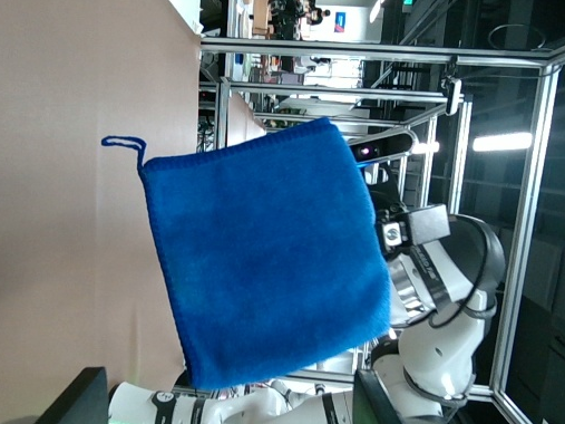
The horizontal offset in the image from the tool tip to the towel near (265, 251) is 1.6 centimeters right.
On the wrist cam picture, the towel is away from where the fingers aim, vertically, by 3.8 centimeters up.
In camera coordinates, the towel has a depth of 29.3 centimeters.
